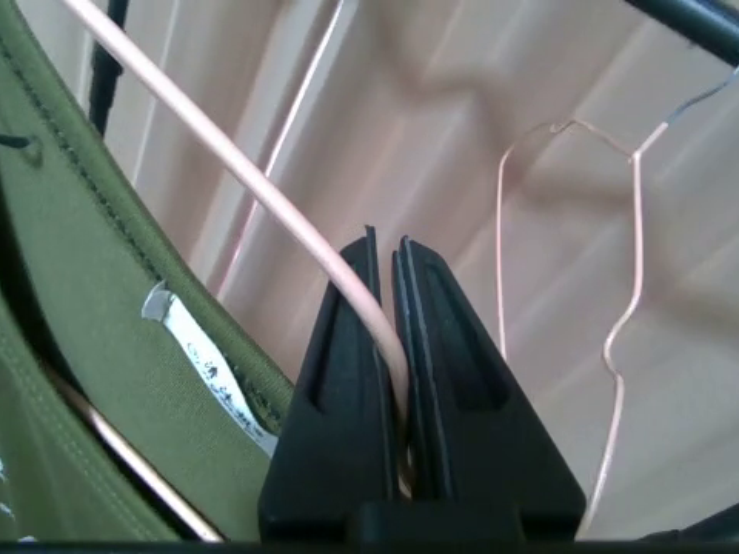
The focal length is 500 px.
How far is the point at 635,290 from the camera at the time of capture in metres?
0.540

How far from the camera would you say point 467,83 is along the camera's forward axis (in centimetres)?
50.5

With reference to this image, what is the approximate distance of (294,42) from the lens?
55.8 cm

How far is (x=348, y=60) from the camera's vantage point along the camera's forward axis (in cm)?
53.7

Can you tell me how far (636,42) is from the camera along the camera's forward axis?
439mm

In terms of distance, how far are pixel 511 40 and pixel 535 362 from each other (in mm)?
375

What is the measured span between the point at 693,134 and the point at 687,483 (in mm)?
446

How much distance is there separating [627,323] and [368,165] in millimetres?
342

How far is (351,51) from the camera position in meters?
0.530

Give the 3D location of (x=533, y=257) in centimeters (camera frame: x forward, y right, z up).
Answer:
(57.0, 18.4, 2.1)

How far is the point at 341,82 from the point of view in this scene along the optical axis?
21.73 inches

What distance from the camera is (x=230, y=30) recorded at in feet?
1.908

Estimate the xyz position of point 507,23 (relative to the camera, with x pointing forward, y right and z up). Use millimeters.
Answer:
(470, 128, 237)

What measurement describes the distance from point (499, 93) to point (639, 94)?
124 mm

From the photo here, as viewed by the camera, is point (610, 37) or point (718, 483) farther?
point (718, 483)

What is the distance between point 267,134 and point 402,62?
20.3 cm

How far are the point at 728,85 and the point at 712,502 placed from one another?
0.511m

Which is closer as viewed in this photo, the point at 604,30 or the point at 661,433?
the point at 604,30

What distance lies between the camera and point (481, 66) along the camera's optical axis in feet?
1.616

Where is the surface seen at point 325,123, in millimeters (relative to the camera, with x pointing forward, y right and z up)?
(584, -52, 179)
